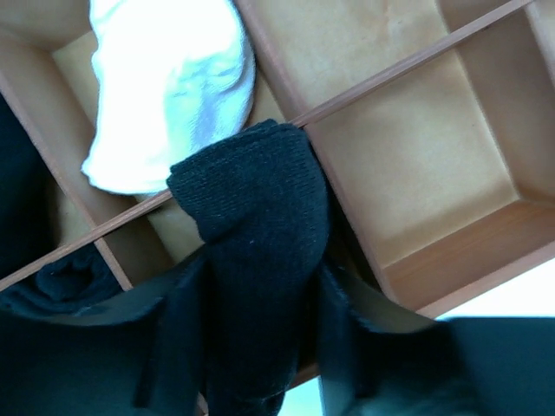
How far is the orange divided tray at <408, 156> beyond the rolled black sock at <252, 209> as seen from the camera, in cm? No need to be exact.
approx. 6 cm
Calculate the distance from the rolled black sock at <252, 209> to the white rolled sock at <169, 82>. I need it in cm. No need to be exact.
approx. 5 cm
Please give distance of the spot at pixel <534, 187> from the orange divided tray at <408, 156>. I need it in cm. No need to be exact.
approx. 6 cm
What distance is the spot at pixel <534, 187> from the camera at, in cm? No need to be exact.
approx. 15 cm
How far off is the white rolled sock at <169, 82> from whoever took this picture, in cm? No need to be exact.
approx. 11 cm
